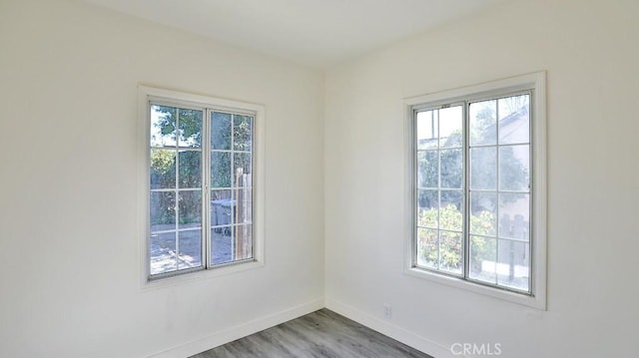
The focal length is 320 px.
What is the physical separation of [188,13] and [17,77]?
1.19 metres

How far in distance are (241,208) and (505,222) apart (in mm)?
2325

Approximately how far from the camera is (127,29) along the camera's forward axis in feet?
8.17

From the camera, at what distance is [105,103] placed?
7.84ft

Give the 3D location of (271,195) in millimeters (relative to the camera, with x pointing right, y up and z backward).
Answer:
(-505, -177, -3373)

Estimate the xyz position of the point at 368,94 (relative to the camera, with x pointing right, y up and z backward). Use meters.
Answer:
(0.51, 0.88, -3.34)

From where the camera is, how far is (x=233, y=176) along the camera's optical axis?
10.4 feet

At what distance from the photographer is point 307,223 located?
370 centimetres

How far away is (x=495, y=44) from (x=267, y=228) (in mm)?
2565

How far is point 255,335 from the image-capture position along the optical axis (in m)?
3.13

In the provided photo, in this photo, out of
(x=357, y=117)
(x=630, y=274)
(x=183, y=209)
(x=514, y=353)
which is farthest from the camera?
(x=357, y=117)

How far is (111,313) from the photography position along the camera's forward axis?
7.88 ft

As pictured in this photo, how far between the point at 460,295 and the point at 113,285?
8.81 feet

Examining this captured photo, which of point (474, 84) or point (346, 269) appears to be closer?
point (474, 84)

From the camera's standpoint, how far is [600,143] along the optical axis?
1963mm

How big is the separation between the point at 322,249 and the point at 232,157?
1555 mm

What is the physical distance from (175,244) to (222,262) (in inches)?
19.1

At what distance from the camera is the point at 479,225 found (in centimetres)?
257

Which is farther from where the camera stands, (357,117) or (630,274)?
(357,117)

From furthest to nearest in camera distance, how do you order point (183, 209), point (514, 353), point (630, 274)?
point (183, 209)
point (514, 353)
point (630, 274)

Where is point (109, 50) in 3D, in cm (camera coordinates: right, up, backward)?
(-156, 96, -241)

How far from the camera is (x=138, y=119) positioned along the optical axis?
2.54 metres

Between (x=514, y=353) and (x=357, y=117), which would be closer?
(x=514, y=353)
